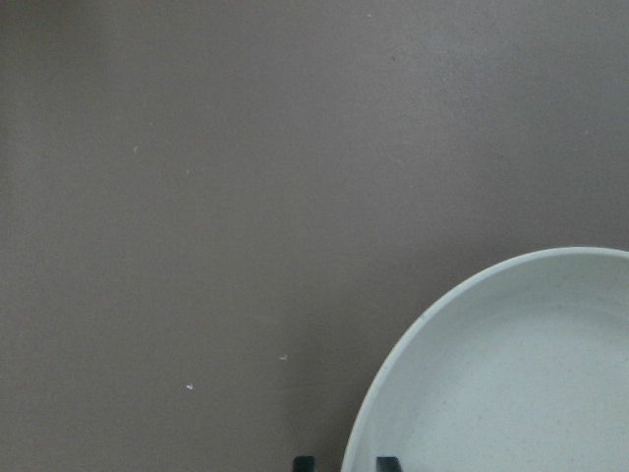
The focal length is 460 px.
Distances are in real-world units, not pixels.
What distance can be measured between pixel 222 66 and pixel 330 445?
0.559ft

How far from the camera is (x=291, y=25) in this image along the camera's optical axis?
224 millimetres

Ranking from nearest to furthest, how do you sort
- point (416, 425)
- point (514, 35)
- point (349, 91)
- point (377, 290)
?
point (416, 425)
point (377, 290)
point (349, 91)
point (514, 35)

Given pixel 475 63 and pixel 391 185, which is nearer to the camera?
pixel 391 185

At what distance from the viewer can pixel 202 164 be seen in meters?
0.197

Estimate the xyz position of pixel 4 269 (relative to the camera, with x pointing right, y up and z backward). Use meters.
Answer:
(-0.120, -0.012, -0.175)

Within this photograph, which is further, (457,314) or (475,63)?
(475,63)

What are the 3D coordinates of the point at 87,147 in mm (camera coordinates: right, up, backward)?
(-96, 38, -194)

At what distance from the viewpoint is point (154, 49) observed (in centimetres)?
21.1

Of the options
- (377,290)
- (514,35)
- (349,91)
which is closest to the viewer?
(377,290)

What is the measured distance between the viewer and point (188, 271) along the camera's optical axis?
0.601ft

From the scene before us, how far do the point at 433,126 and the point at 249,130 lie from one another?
0.087 metres

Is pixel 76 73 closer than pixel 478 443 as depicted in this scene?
No

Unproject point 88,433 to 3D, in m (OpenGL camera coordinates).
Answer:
(-0.081, -0.069, -0.163)

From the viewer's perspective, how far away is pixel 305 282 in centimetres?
18.8

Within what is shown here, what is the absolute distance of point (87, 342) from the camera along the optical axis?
171 millimetres

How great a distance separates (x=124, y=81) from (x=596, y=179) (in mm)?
225

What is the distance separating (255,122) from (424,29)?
4.05 inches

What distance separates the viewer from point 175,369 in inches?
6.78

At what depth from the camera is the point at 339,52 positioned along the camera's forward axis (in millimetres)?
223

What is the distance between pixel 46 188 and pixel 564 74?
0.828 ft

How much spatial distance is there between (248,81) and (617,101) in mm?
189

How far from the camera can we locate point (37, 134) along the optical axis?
0.193 meters
